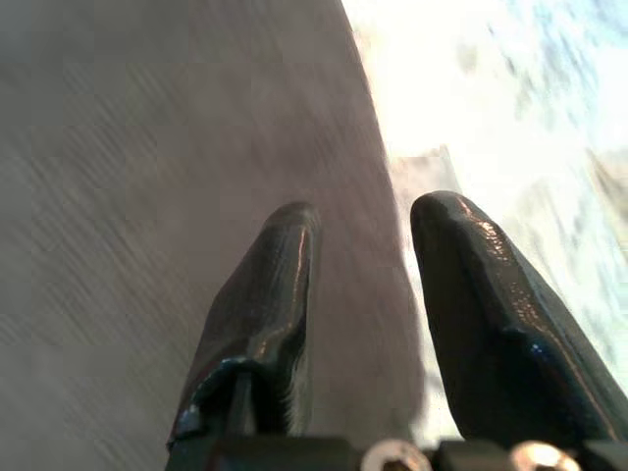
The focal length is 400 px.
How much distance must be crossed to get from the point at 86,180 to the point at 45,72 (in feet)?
0.15

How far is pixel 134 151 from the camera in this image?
0.14 meters

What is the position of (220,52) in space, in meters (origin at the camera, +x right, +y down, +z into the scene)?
(-0.037, -0.070, 0.157)

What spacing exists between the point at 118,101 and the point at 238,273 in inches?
4.25

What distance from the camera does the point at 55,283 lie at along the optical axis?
130mm

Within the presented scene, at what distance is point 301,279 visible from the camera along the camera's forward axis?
0.217 feet

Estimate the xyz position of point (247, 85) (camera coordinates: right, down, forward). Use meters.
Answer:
(-0.026, -0.057, 0.156)

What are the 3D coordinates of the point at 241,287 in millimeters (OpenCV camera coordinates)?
(-12, 10, 65)

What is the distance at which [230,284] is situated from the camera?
6.8cm

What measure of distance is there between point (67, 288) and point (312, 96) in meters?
0.12

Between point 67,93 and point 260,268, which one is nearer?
point 260,268

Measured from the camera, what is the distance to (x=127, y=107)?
0.468 ft

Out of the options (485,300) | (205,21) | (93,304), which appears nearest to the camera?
(485,300)

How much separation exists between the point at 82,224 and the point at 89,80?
2.08 inches

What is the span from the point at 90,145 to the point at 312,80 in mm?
90

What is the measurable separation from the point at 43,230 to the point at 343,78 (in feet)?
0.44

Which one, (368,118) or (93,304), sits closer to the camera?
(93,304)

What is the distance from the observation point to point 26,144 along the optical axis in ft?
0.44

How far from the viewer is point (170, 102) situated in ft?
0.48

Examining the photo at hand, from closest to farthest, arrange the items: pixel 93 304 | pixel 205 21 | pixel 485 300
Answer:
pixel 485 300
pixel 93 304
pixel 205 21

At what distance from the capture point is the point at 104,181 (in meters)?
0.14

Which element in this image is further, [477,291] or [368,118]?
[368,118]

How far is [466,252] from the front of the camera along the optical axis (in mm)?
69
